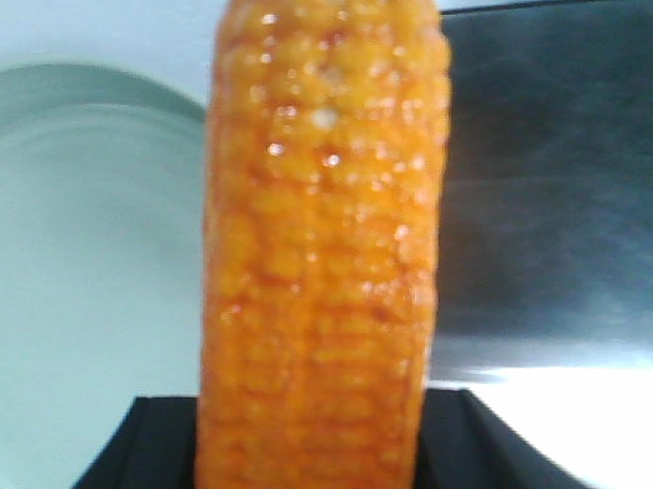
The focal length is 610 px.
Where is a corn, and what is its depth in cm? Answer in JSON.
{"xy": [328, 114], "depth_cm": 7.8}
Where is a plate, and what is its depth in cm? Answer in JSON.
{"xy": [50, 180], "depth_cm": 22.8}
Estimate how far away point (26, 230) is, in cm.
23.2
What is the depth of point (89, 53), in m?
0.217
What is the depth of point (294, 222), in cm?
7.9
